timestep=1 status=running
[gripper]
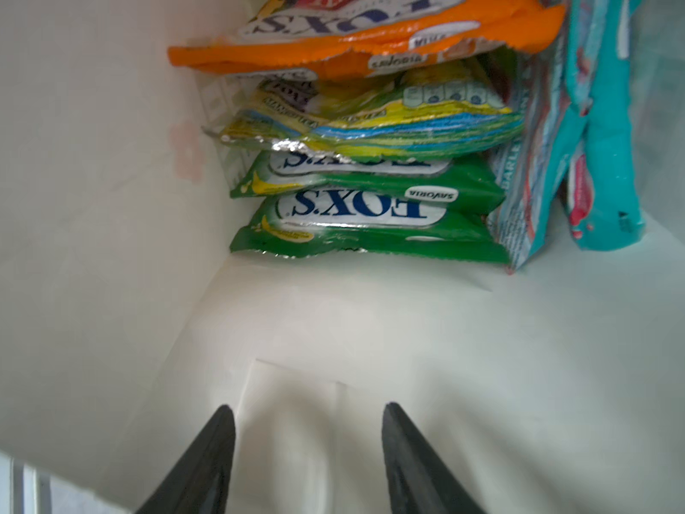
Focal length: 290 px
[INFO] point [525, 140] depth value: 122 millimetres
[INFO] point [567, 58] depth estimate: 104 millimetres
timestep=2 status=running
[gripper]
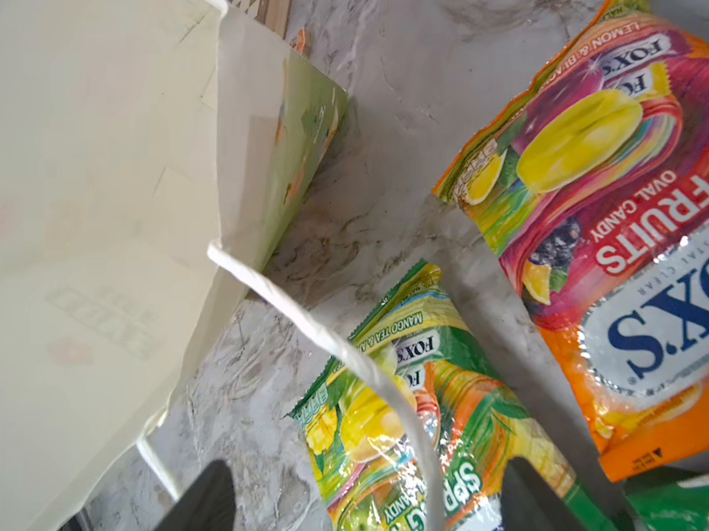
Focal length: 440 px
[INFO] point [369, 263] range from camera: 306 millimetres
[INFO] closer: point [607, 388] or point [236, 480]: point [607, 388]
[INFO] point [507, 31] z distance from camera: 265 millimetres
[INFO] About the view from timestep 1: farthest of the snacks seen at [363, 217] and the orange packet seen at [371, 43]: the snacks
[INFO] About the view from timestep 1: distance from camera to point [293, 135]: 123 millimetres
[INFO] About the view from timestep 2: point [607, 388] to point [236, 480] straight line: 290 millimetres
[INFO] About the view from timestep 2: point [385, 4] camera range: 364 millimetres
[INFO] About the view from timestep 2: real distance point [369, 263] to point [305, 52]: 255 millimetres
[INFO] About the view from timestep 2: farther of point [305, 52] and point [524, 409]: point [305, 52]
